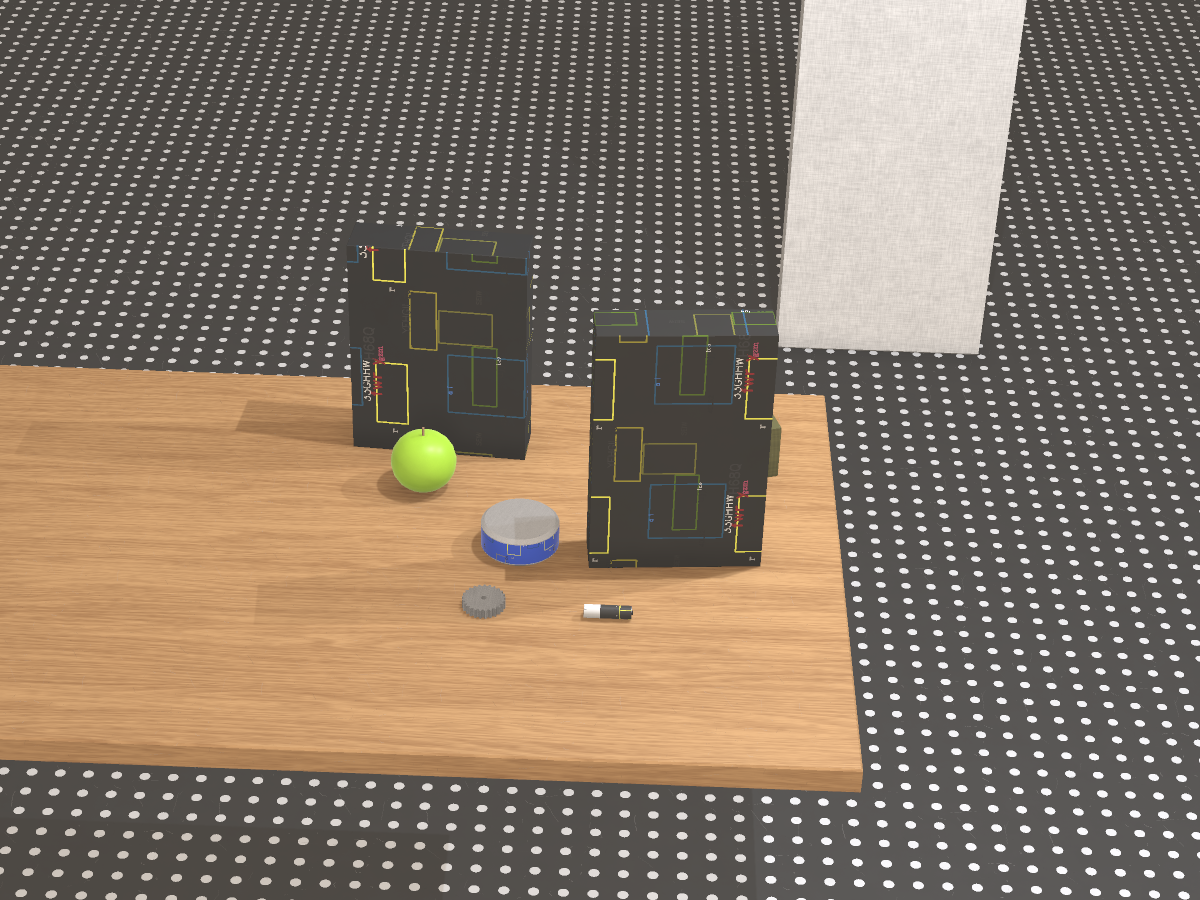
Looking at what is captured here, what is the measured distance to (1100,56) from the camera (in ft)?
18.084

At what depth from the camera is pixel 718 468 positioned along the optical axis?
246.3cm

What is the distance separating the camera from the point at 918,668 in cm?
358.0

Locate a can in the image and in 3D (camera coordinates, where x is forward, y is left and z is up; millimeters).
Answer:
(520, 532), at (2518, 85, -88)

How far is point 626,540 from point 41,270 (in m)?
2.342

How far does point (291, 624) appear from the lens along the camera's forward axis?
2430 millimetres

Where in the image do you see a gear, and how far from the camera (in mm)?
(483, 601), 2455 mm

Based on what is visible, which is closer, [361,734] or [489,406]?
[361,734]

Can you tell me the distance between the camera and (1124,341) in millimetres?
4416

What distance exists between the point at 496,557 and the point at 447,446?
0.160 meters

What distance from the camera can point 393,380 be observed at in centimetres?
265.5

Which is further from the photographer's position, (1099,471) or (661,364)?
(1099,471)

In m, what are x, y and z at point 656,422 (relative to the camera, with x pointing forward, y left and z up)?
(2.427, -0.058, 0.028)

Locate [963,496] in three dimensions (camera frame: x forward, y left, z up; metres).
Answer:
(3.971, -0.614, -0.079)

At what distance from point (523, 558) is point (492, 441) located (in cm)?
21.6

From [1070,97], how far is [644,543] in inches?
122.68

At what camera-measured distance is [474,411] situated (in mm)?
2666

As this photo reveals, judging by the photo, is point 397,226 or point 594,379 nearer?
point 594,379

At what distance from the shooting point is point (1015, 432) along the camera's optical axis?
414.2cm
